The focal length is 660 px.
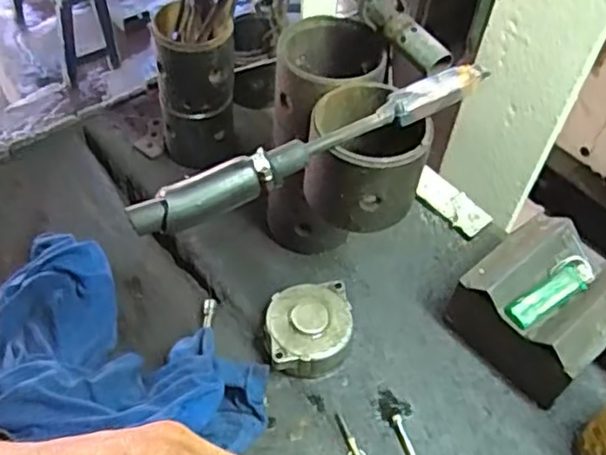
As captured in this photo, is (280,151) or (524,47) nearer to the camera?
(280,151)

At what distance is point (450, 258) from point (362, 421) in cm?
20.4

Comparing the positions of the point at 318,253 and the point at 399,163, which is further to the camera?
the point at 318,253

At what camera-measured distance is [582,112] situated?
1096 millimetres

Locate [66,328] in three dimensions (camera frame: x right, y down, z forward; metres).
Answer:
(-0.223, 0.094, 0.613)

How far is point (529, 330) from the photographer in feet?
1.86

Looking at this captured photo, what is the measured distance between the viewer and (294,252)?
700 mm

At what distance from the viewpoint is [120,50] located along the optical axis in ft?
8.74

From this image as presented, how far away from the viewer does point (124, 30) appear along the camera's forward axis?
8.922 feet

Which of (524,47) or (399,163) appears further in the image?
(524,47)

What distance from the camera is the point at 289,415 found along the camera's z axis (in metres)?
0.59

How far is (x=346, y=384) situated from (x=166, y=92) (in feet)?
1.13

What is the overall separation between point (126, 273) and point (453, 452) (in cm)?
35.1

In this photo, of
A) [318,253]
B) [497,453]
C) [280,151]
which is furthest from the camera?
[318,253]

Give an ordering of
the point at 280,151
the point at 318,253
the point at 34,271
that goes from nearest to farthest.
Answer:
the point at 280,151, the point at 34,271, the point at 318,253

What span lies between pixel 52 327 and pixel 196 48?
0.974 feet

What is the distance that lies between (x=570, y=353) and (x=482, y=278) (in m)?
0.09

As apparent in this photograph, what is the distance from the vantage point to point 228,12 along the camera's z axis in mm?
608

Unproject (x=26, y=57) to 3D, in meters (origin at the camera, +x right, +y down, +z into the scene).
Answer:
(-1.135, -0.699, 2.643)

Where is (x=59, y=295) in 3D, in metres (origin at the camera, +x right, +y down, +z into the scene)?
(-0.234, 0.064, 0.624)

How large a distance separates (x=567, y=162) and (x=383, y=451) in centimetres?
75.4

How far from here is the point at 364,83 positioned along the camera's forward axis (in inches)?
20.37

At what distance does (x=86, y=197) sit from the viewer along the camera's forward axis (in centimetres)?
73.3
